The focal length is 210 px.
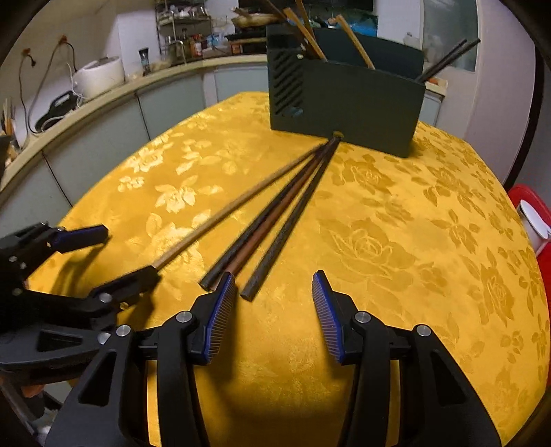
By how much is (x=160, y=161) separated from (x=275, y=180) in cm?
16.7

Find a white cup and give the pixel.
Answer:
[531,213]

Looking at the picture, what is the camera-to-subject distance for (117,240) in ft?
0.518

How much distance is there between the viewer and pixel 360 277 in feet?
0.435

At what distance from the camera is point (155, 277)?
12.7cm

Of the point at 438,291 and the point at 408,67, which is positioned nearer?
the point at 438,291

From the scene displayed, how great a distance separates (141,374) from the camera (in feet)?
0.173

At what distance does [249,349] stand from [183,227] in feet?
0.369

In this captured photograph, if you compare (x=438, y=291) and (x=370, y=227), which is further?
(x=370, y=227)

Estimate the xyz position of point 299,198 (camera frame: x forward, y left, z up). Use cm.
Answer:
(18.6, -2.3, 2.4)

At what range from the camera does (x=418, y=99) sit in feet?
0.589

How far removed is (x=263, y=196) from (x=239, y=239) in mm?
57

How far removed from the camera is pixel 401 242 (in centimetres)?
15.1

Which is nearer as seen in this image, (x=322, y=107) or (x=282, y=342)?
(x=282, y=342)

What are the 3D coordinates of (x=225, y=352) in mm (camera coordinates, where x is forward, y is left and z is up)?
(101, 27, -71)

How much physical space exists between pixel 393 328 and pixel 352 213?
116 millimetres

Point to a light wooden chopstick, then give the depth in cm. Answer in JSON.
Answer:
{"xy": [220, 215], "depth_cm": 17.0}

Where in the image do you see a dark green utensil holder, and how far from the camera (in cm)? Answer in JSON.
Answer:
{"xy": [348, 102], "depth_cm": 22.7}

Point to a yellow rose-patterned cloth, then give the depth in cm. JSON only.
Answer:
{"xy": [378, 275], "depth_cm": 13.2}

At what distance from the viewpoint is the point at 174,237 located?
16.0 cm

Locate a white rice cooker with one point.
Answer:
[100, 75]

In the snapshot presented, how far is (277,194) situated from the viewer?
18.5cm
